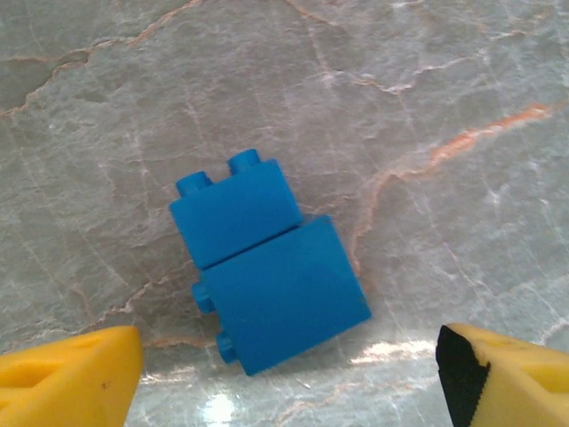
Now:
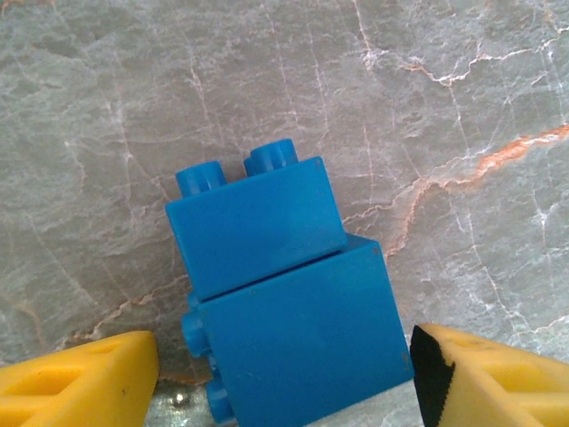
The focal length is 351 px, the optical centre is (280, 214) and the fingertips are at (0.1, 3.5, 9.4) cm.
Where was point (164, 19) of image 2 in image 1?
[166, 67]
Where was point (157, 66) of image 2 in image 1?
[163, 102]
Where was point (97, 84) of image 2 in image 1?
[119, 120]
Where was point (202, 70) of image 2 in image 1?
[196, 102]
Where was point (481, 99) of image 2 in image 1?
[427, 102]
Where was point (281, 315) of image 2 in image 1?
[259, 276]
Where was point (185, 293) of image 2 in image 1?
[192, 274]
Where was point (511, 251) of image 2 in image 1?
[468, 227]
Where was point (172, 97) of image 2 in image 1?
[174, 124]
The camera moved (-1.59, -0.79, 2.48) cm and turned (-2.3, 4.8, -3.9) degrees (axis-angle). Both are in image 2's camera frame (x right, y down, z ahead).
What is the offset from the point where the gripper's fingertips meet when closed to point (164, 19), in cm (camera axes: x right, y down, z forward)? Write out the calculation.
Match in image 1: (166, 67)
Lens distortion: small
Corrected for the turn = (166, 67) rotated by (2.3, -4.8, 3.9) degrees = (141, 36)
Parallax in x = 141 - 164 = -23 px
Pixels from centre = 141 - 280 = -139 px
Depth = (focal length · move right - pixels from centre · move ahead) / parallax = (351 · (-1.59) - (-139) · 2.48) / (-23) = (-558.09 - (-344.72)) / (-23) = -213.37 / (-23) = 9.3 cm
Right of the camera = (x - centre x) · depth / focal length = (164 - 280) · 9.3 / 351 = -3.1 cm
Down from the camera = (y - centre y) · depth / focal length = (19 - 214) · 9.3 / 351 = -5.2 cm
Offset = (right, down, depth) - fingertips = (-3.1, -5.2, 9.3) - (0.1, 3.5, 9.4) = (-3.2, -8.7, -0.1) cm
Between the fingers? no
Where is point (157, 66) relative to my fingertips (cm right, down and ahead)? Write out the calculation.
Match in image 1: (163, 102)
Lens distortion: small
Corrected for the turn = (163, 102) rotated by (2.3, -4.8, 3.9) degrees = (136, 73)
Parallax in x = 136 - 157 = -21 px
Pixels from centre = 136 - 280 = -144 px
Depth = (focal length · move right - pixels from centre · move ahead) / parallax = (351 · (-1.59) - (-144) · 2.48) / (-21) = (-558.09 - (-357.12)) / (-21) = -200.97 / (-21) = 9.6 cm
Right of the camera = (x - centre x) · depth / focal length = (157 - 280) · 9.6 / 351 = -3.4 cm
Down from the camera = (y - centre y) · depth / focal length = (66 - 214) · 9.6 / 351 = -4.0 cm
Offset = (right, down, depth) - fingertips = (-3.4, -4.0, 9.6) - (0.1, 3.5, 9.4) = (-3.5, -7.5, 0.2) cm
Between the fingers? no
